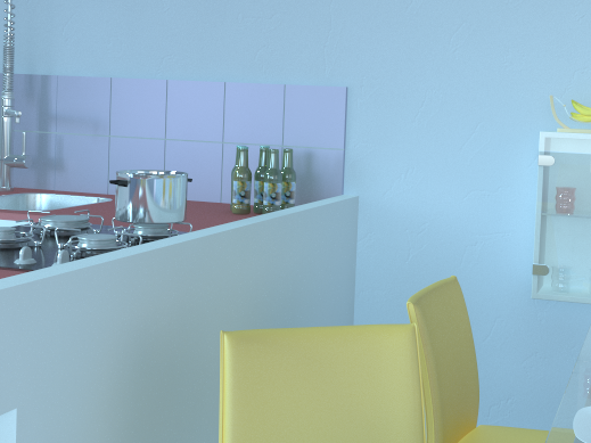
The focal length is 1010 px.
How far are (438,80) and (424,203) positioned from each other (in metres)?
0.36

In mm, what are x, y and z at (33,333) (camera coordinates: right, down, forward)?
(-380, 161, 1532)

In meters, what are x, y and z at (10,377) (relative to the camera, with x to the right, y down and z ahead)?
(-0.40, 0.22, 1.49)

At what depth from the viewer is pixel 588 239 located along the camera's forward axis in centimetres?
262

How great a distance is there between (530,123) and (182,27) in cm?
112

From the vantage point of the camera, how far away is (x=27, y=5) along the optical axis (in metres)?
3.34

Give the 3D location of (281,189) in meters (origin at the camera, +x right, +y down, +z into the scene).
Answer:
(-0.04, -0.09, 2.88)

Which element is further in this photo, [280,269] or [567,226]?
[567,226]

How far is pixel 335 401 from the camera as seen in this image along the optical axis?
1.70m

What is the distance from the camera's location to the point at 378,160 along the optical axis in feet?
9.73

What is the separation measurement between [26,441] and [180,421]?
503 mm

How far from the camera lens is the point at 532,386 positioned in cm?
287

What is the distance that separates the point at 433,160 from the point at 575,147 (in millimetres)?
454

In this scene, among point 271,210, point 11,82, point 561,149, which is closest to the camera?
point 561,149

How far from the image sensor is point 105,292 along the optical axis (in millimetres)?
1708

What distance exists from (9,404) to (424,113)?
1.71m

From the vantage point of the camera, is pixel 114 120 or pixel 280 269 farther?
pixel 114 120

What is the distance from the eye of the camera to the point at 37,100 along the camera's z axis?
3.34 m

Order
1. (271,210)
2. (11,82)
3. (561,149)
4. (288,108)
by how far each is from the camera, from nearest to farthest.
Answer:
(561,149) < (271,210) < (288,108) < (11,82)

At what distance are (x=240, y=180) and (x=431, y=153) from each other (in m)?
0.56

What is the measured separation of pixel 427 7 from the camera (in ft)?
9.41

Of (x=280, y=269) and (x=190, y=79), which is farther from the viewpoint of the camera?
(x=190, y=79)

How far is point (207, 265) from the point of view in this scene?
2067 mm
